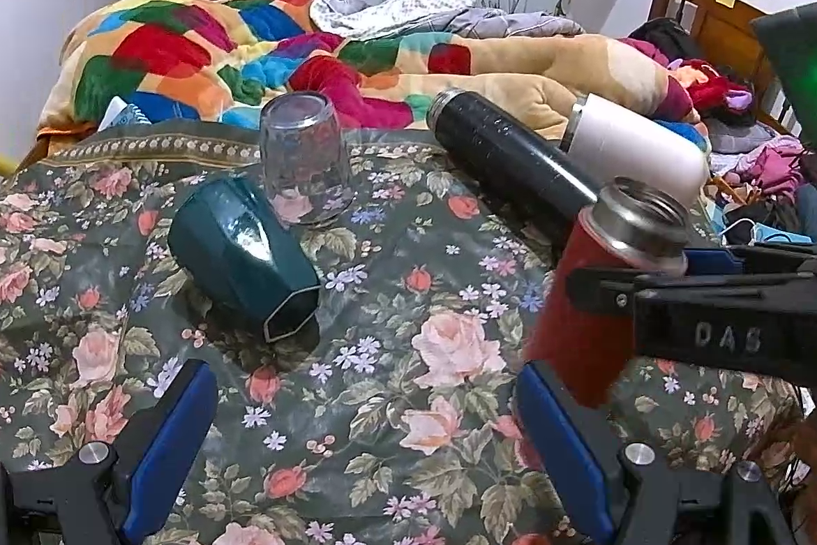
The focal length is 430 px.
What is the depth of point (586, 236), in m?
0.158
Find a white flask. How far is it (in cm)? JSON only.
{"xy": [638, 149], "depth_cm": 31.4}
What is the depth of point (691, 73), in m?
0.849
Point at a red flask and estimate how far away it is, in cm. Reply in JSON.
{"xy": [589, 317], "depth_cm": 16.2}
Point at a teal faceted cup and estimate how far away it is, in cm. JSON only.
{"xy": [247, 261], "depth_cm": 22.6}
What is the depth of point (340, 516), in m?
0.183
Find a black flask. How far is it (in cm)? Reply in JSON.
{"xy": [513, 157], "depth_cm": 31.5}
